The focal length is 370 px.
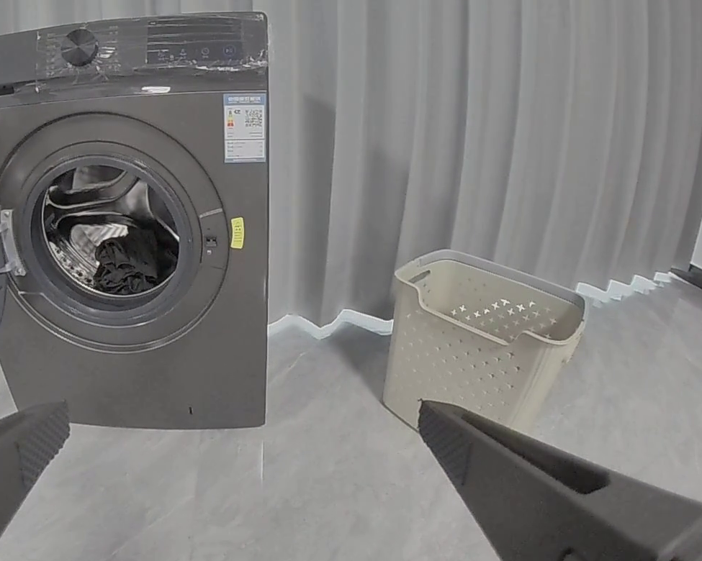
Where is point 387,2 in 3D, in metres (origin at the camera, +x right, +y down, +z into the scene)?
(0.145, -0.739, 0.874)

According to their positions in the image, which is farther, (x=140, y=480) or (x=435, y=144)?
(x=435, y=144)

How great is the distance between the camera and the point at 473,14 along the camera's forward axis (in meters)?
0.924

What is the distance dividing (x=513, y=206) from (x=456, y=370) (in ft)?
2.296

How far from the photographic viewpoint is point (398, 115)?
3.338ft

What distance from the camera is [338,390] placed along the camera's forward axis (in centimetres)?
100.1

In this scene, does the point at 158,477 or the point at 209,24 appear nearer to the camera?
the point at 209,24

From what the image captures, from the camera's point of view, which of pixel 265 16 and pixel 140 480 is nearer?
pixel 265 16

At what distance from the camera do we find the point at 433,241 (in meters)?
1.228

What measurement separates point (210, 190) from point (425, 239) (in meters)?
0.800

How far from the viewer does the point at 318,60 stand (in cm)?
90.0

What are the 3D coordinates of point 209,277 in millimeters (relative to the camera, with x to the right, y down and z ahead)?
(-246, -2, 632)

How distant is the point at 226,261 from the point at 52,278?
0.347 metres

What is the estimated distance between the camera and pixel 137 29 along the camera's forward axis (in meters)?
0.415

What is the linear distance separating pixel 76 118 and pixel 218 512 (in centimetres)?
75.0

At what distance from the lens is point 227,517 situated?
626 mm

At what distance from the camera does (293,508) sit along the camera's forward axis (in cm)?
67.4

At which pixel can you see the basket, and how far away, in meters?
[479, 334], 0.723 meters
